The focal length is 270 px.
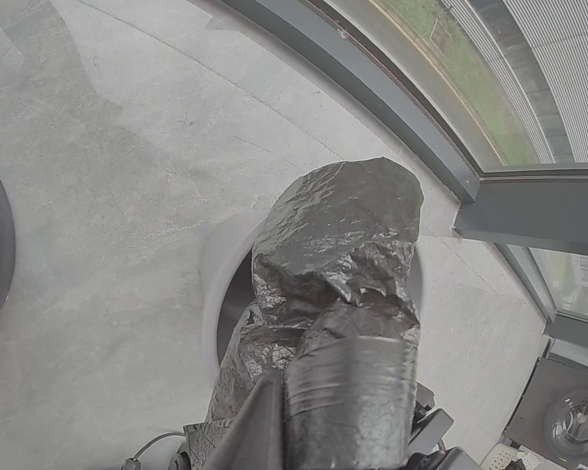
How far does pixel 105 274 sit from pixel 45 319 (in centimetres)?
12.6

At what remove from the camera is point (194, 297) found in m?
0.39

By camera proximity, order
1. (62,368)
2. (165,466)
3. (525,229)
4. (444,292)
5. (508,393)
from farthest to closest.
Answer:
(508,393) > (444,292) > (525,229) > (165,466) > (62,368)

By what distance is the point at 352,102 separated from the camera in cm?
47.0

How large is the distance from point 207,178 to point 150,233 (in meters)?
0.12

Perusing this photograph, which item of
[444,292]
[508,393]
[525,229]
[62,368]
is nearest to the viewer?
[62,368]

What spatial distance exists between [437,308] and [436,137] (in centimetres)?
43.0

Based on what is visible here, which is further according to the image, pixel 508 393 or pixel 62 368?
pixel 508 393

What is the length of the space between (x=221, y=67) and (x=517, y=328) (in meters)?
1.46

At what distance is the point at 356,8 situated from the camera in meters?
0.36

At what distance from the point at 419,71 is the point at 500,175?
33.7cm

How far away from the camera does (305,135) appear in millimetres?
439

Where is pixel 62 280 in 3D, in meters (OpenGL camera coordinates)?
(-0.331, -0.065, -0.305)

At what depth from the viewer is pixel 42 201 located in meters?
0.28

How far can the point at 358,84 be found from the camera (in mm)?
435

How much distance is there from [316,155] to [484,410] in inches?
56.14

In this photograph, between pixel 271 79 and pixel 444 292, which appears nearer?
pixel 271 79

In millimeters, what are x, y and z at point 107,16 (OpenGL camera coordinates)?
(-277, 331, -280)

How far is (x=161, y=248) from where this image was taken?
36.5 centimetres

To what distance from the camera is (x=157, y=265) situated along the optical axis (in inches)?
14.35

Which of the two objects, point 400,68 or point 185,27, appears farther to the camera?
point 400,68

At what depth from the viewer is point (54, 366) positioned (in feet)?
1.00

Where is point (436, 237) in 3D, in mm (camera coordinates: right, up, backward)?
(346, -7, -613)
